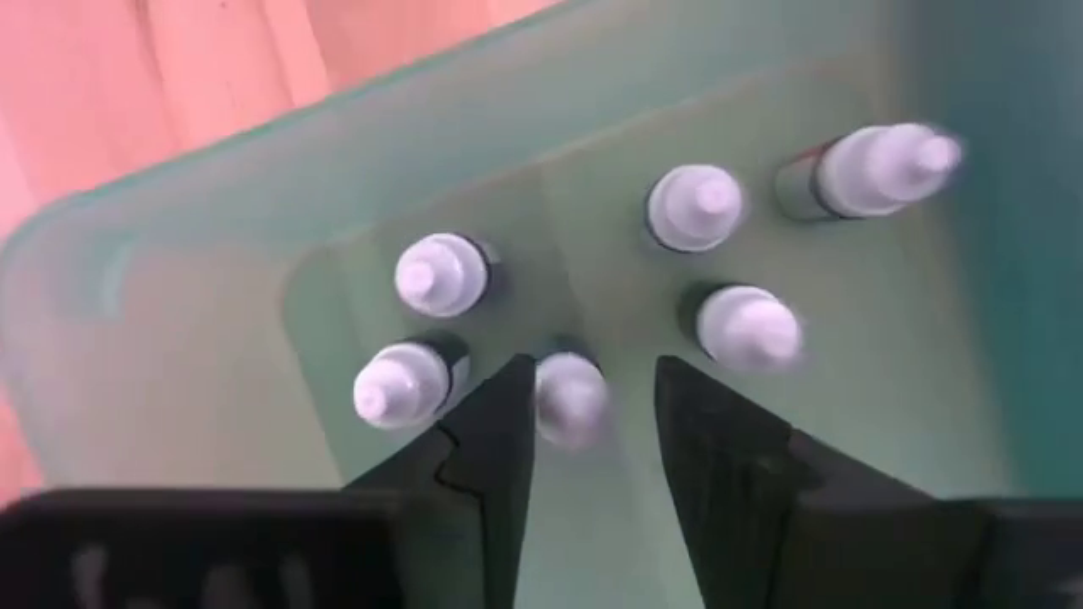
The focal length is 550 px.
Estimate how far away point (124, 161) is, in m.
0.156
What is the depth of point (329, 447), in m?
0.157
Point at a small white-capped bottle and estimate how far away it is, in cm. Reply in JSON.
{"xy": [569, 398], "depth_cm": 10.7}
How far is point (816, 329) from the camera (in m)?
0.142
